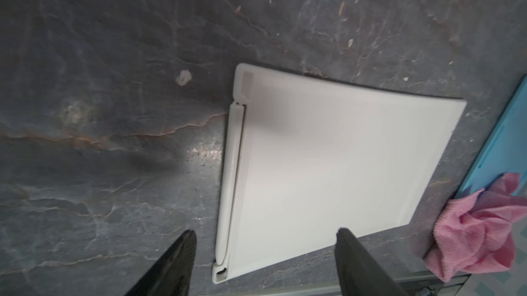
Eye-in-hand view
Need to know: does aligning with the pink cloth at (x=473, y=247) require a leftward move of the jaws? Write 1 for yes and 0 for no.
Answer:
0
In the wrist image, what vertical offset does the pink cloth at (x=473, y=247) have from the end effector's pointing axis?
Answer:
Down by 19.9 centimeters.
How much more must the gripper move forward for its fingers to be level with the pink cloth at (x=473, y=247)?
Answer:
13.4 centimeters.
